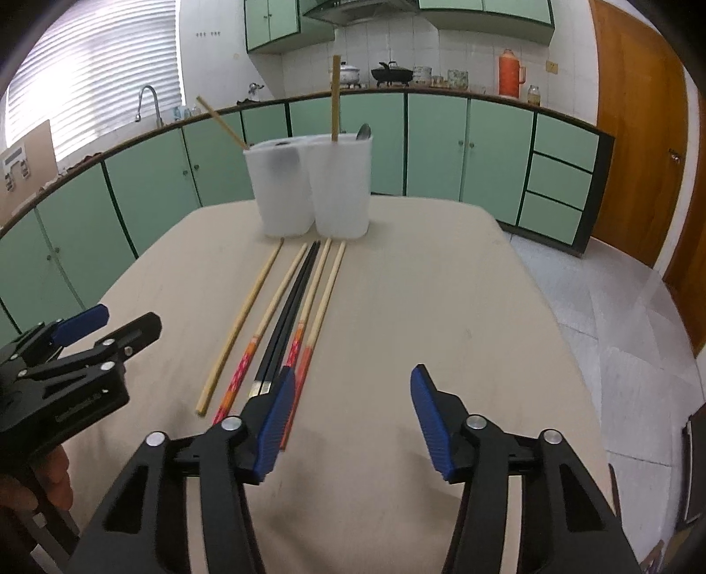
Query: Which one is more in the foreground, the spot at (x=504, y=179) or the spot at (x=296, y=506)? Format: JSON
Result: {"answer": "spot at (x=296, y=506)"}
Query: How far is the spot at (x=381, y=222) located from the spot at (x=165, y=283) in cm? Format: JSON
Result: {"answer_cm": 29.7}
Query: So how far away from us is the spot at (x=310, y=289) in this picture in cm? Format: JSON
Result: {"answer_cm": 25.1}
